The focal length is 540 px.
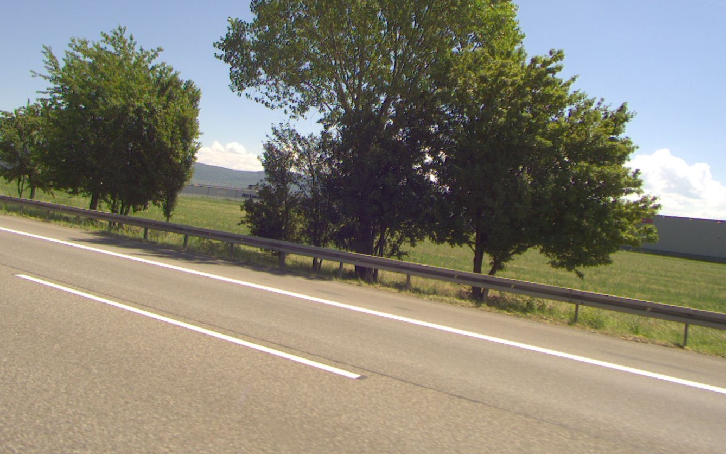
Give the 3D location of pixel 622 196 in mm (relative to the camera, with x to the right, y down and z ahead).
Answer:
(8131, -921, 17511)

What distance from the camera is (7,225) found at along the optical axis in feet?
55.6

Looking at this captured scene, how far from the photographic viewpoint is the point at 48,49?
26853 millimetres

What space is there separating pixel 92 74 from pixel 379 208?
1767 centimetres

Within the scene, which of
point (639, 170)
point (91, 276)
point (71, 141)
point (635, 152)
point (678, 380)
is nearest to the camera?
point (678, 380)

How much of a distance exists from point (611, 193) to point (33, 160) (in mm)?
28068

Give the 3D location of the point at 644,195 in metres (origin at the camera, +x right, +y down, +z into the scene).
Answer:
(8.49, -0.94, 16.87)

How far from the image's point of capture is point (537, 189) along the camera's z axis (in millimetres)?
16755

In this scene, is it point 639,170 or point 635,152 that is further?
point 635,152

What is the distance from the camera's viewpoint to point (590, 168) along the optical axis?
16.1 meters

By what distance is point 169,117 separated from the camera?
26009mm

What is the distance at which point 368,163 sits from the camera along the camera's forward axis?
1803 cm

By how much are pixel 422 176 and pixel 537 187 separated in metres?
4.49

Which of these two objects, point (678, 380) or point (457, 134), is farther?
point (457, 134)

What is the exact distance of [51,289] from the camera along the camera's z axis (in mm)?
7507

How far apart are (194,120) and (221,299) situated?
19958 mm

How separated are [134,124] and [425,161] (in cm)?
1512

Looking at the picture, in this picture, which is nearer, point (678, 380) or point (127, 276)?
point (678, 380)

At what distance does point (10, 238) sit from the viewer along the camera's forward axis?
13.2m

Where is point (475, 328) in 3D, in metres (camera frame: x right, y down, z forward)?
(1.94, 1.69, 9.50)

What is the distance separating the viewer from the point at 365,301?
10.9 meters

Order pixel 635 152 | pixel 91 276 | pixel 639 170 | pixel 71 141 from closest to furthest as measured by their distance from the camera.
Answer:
pixel 91 276, pixel 639 170, pixel 635 152, pixel 71 141

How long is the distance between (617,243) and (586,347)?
813 centimetres
